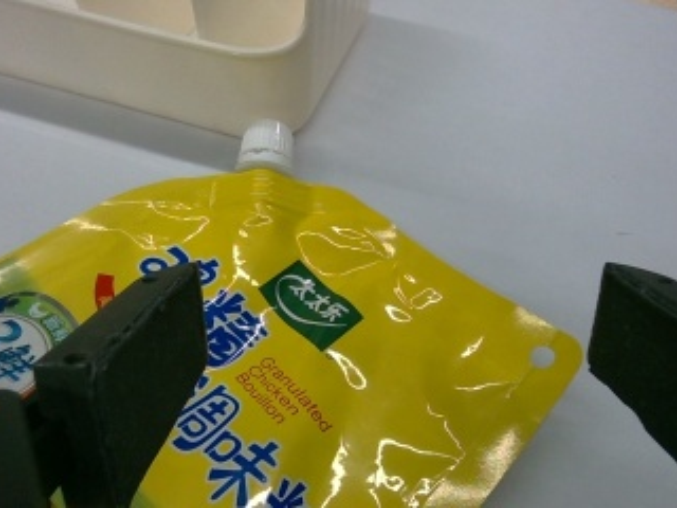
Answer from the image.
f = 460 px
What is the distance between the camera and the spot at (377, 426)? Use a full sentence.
By my estimate, the spot at (377, 426) is 129 mm from the camera.
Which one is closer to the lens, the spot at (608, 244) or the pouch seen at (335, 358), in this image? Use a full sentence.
In the comparison between the spot at (608, 244) and the pouch seen at (335, 358), the closer to the camera is the pouch seen at (335, 358).
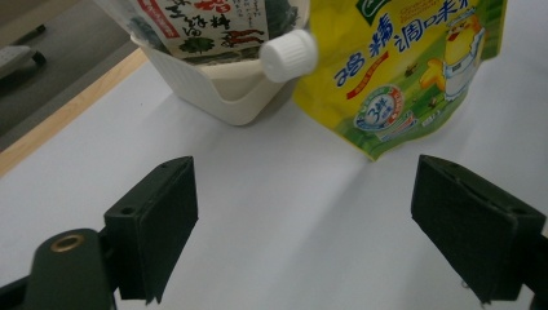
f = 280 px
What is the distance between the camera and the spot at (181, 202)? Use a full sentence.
By my estimate, the spot at (181, 202) is 83 mm from the camera.
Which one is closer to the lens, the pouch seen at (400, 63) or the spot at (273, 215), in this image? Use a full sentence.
In the comparison between the pouch seen at (400, 63) and the spot at (273, 215), the closer to the camera is the pouch seen at (400, 63).
